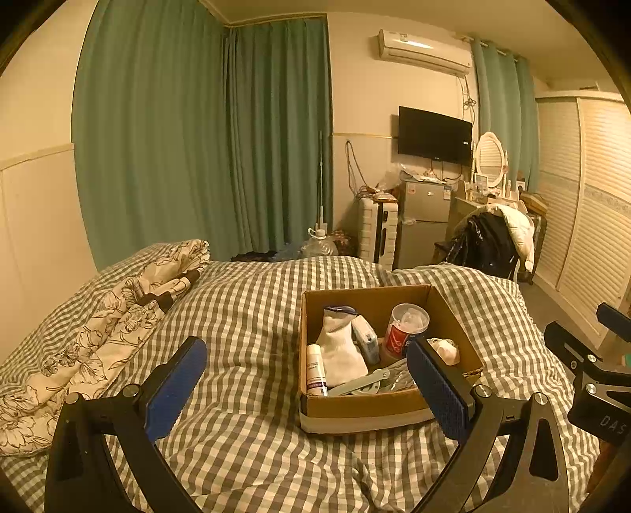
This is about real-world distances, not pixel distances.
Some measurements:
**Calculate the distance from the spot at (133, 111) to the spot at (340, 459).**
1.412 m

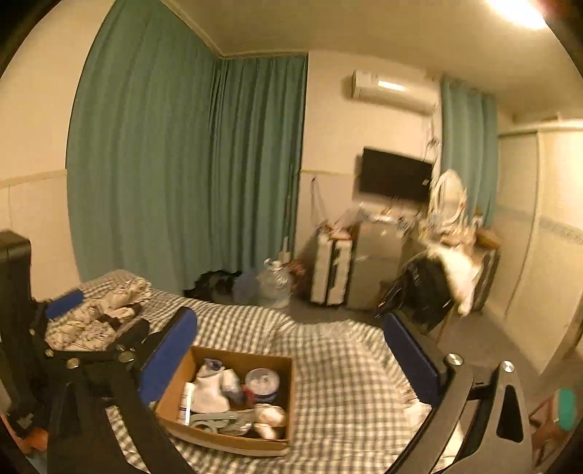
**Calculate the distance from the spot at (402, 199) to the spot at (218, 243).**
1.926 m

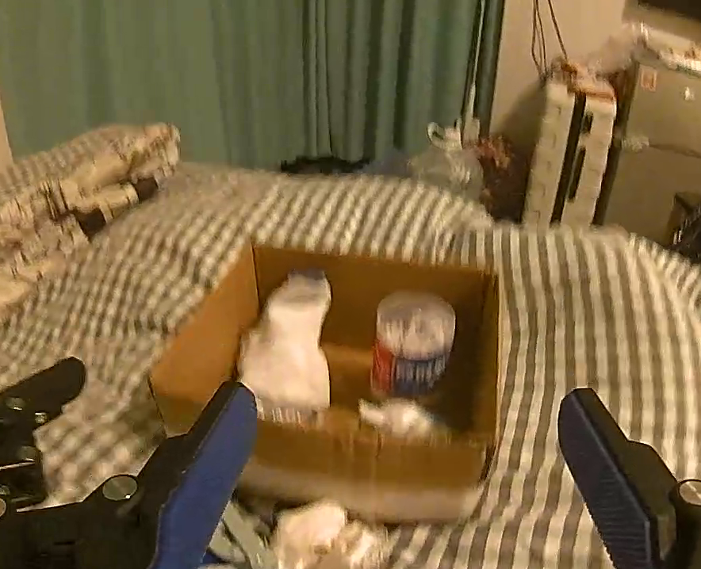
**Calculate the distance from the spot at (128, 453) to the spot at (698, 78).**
1.887 m

